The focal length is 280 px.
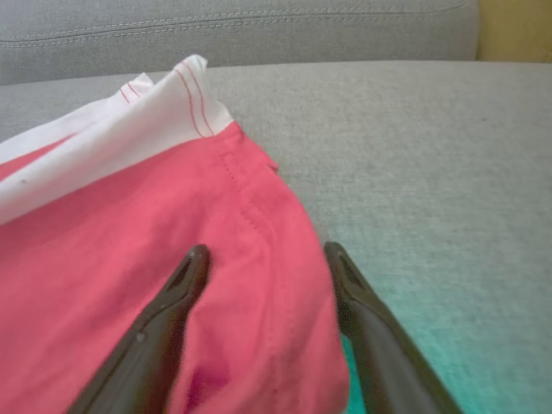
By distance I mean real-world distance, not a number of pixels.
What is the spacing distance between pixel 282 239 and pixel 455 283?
0.200ft

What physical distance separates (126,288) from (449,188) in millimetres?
129

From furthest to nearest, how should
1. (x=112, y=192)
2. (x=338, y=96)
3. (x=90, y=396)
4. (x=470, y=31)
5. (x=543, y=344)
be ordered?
(x=470, y=31) > (x=338, y=96) > (x=112, y=192) > (x=543, y=344) > (x=90, y=396)

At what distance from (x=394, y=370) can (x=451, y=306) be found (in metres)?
0.044

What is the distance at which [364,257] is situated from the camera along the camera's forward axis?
0.102 metres

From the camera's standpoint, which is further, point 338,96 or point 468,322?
point 338,96

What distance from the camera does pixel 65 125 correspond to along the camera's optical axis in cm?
13.5

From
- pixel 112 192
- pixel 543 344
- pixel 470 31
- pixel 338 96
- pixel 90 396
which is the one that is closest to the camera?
pixel 90 396

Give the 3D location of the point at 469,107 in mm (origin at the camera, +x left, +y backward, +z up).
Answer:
(-98, -152, 51)

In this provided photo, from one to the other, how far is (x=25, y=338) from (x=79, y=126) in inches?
3.87

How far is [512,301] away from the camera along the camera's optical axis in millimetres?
95

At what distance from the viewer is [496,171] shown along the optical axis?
0.412ft

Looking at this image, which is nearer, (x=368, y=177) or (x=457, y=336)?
(x=457, y=336)

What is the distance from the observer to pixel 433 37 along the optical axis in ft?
1.006

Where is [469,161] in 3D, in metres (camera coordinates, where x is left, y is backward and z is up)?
(-0.084, -0.128, 0.020)

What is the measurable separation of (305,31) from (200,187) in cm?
24.0

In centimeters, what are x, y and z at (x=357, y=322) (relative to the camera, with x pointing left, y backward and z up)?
(-2.2, -7.4, -3.1)

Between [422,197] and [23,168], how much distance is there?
0.527ft

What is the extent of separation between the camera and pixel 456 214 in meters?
0.113

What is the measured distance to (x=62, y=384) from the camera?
0.071 metres

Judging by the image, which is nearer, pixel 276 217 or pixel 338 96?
pixel 276 217

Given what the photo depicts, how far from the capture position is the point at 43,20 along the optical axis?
271 millimetres

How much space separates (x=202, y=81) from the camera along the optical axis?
0.423 feet
